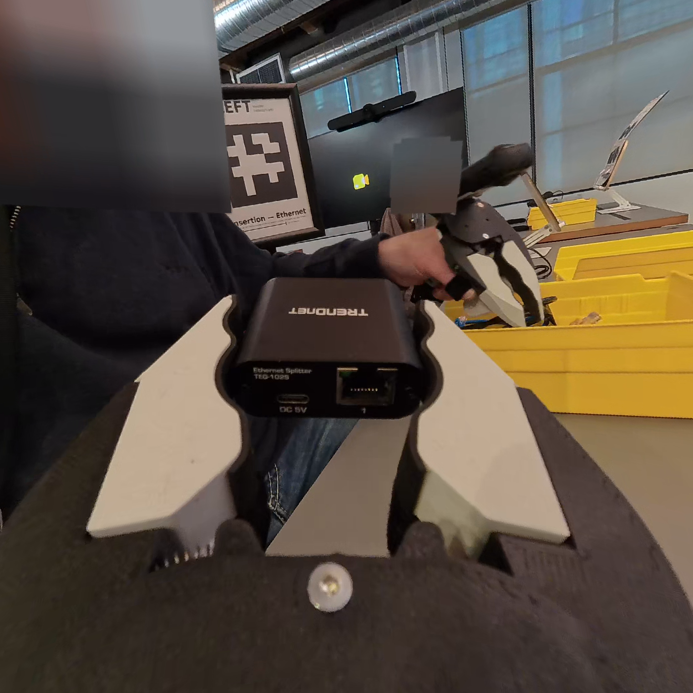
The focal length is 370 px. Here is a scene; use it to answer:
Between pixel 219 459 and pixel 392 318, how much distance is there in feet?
0.218

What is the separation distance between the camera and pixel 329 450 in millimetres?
441

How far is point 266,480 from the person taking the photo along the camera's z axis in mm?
380

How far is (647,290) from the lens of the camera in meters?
0.500

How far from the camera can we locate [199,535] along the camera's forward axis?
66mm

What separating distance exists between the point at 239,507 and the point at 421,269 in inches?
15.70

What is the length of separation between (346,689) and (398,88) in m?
5.653

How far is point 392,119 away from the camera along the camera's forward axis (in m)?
3.575

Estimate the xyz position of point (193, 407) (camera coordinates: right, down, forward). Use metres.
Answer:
(-0.035, 0.013, 0.082)

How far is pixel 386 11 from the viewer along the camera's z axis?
13.311 feet

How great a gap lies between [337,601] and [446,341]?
0.240 ft

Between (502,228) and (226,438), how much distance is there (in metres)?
0.417

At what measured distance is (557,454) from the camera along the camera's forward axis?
0.076m

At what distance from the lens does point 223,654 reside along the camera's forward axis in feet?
0.144

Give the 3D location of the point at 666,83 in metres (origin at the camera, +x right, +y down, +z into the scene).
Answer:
(3.219, -2.667, 3.803)

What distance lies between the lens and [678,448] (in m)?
0.336

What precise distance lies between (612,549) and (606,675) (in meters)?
0.021

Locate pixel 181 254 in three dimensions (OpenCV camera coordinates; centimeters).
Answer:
(-16.6, -9.3, 35.4)
